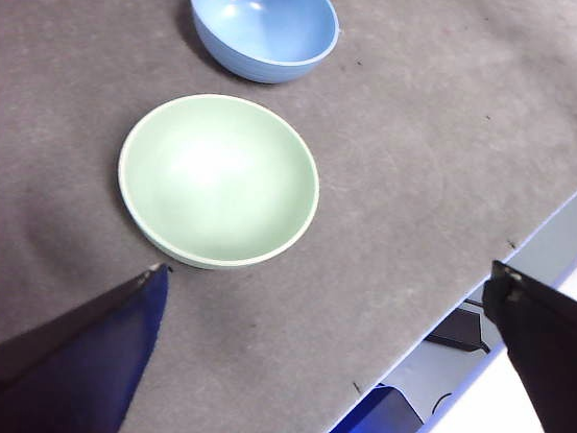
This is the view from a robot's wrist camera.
The green bowl at (218,176), relative to the gripper: left side or right side? Format: JSON -> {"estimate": "left"}
Would you say the blue bowl at (264,20) is left or right of the gripper? Format: JSON -> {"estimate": "left"}
tell me up or down in the wrist image to point at the blue bowl at (264,20)
Format: JSON -> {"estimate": "up"}
What's the along-axis gap between the gripper tips and the blue bowl at (264,20)? Give it in cm. Format: JSON -> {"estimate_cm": 39.7}
Would the gripper still be short of the green bowl at (218,176) after advancing 10 centimeters in the direction it points? Format: JSON -> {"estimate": true}
